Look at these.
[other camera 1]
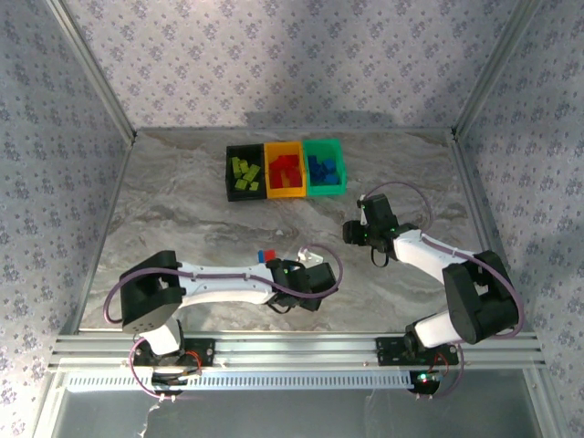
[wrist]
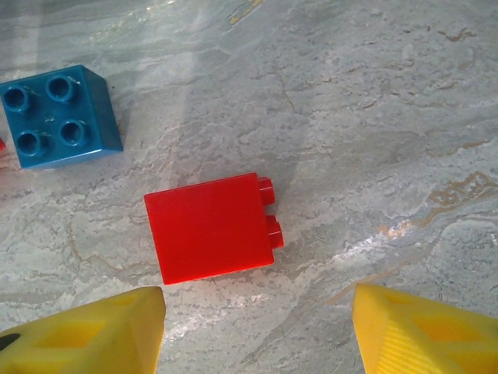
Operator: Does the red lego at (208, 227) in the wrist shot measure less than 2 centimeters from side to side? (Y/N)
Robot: N.
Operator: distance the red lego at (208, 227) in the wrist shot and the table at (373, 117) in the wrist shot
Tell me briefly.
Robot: 8.5 centimeters
